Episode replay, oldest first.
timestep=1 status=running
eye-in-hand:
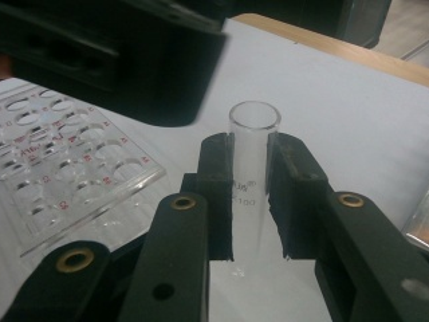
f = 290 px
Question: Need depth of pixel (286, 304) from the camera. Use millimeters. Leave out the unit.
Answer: 176

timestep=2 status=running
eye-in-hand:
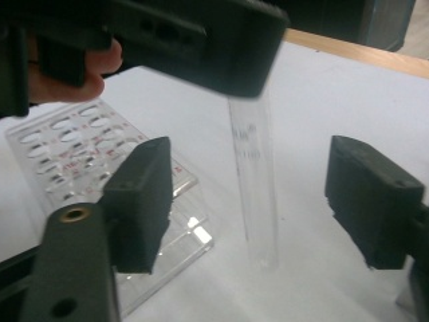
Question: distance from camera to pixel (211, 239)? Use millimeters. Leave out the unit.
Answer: 222

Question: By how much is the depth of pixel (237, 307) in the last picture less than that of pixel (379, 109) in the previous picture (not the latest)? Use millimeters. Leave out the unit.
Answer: 131

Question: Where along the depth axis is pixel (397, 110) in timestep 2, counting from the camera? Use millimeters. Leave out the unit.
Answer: 311

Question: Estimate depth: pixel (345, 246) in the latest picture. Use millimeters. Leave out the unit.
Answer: 203

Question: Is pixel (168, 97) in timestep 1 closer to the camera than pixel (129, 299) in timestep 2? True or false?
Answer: True

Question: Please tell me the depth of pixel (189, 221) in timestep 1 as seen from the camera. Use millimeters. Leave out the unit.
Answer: 65

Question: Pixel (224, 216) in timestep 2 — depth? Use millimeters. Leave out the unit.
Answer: 238

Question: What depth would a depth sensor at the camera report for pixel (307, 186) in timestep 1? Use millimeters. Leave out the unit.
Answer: 75

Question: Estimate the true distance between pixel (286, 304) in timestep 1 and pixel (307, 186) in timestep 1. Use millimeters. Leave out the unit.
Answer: 131

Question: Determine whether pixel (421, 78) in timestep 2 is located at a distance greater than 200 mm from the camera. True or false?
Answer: True

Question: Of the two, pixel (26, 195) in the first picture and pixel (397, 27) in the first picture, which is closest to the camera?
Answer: pixel (26, 195) in the first picture

